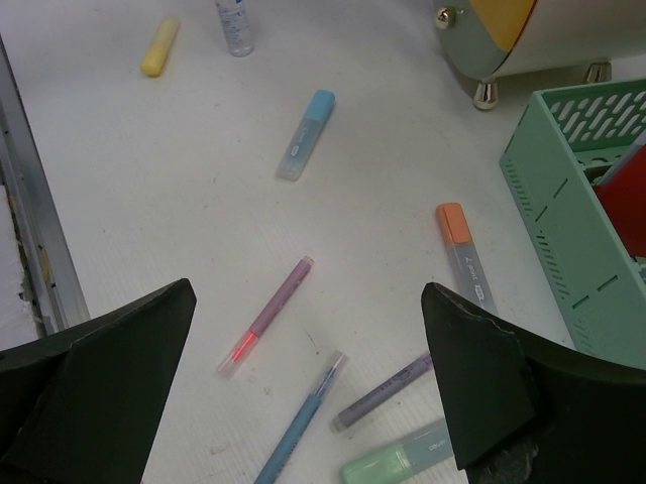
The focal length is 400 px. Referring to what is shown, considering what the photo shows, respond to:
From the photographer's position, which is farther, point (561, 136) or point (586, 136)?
point (586, 136)

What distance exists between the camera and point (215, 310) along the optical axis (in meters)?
0.340

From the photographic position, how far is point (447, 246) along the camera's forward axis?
35.0 centimetres

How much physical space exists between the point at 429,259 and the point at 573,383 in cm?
29.3

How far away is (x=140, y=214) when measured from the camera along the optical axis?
0.395m

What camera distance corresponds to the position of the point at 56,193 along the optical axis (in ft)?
1.363

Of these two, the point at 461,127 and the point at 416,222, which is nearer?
the point at 416,222

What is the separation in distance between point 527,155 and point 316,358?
25.0 cm

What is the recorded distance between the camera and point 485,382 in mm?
96

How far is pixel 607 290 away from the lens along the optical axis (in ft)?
0.862

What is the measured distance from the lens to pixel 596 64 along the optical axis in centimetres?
41.7

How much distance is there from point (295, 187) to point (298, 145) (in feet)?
0.147

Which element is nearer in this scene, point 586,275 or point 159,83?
point 586,275

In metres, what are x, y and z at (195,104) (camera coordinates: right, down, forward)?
(-0.151, -0.170, 0.466)

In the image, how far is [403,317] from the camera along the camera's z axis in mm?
326

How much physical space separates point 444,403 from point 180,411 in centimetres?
24.2

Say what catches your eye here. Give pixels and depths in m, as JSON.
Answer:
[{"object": "green highlighter", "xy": [399, 459], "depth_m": 0.265}, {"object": "blue pen", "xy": [301, 417], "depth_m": 0.287}, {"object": "pink pen", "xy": [267, 316], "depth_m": 0.328}, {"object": "purple pen", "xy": [389, 389], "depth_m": 0.294}]

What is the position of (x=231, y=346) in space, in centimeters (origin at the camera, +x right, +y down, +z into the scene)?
(-7.5, 8.1, 32.4)
